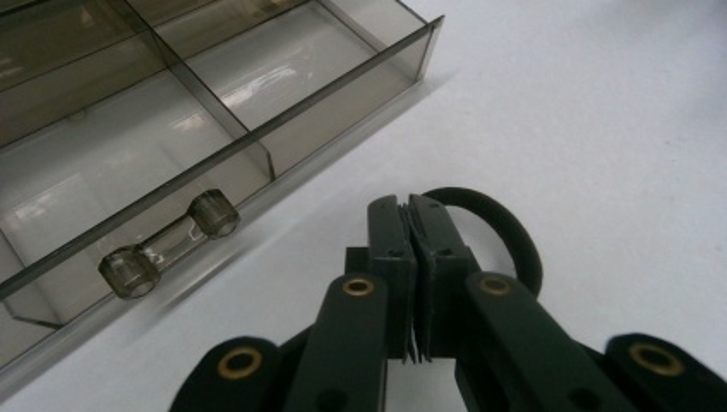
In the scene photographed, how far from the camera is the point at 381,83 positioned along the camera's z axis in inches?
5.23

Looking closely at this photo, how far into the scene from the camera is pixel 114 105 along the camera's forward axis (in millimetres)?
136

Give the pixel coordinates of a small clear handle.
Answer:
[167,244]

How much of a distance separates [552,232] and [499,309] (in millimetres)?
80

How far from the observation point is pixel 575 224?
133mm

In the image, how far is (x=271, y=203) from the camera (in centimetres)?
12.5

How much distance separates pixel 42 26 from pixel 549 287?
176 mm

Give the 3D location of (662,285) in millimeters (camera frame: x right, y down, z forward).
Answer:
(101, 27, 125)

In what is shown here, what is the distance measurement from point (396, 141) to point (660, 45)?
154mm

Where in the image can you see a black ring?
[506, 232]

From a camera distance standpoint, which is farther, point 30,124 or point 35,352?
point 30,124

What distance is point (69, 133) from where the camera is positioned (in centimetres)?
13.0

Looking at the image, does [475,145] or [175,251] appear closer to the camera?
[175,251]

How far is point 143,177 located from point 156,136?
0.017 metres

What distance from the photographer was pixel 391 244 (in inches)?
3.24

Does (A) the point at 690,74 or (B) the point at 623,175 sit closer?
(B) the point at 623,175

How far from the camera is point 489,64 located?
167mm

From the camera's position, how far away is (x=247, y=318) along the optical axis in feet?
0.353

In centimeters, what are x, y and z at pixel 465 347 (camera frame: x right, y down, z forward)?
(2.1, 2.9, 7.5)
